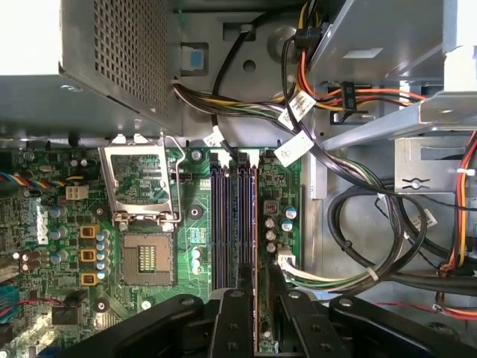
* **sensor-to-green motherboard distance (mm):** 231
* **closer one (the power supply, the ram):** power supply
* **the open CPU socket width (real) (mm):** 39
